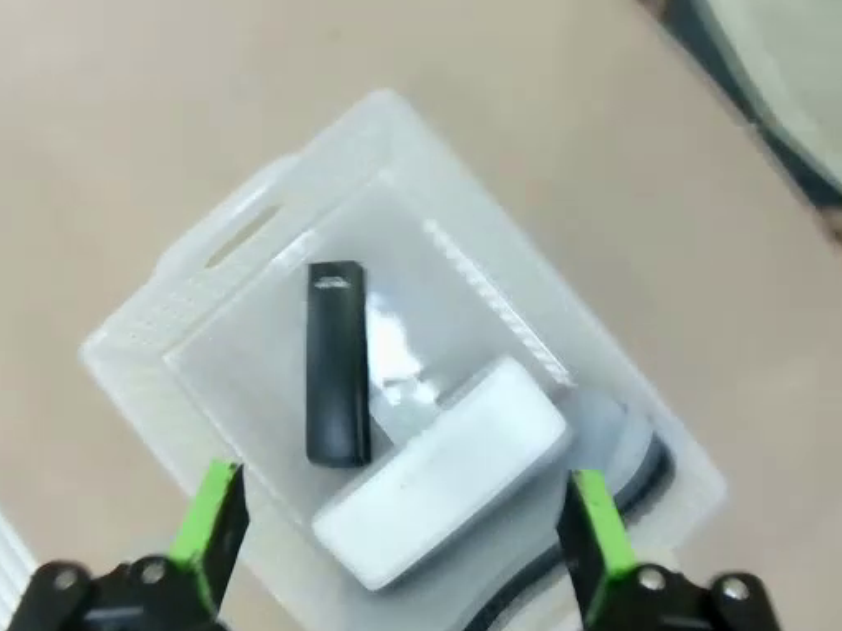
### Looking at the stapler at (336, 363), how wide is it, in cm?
3 cm wide.

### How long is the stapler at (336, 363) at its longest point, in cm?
Estimated 11 cm.

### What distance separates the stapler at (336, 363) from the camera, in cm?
Looks like 31 cm.

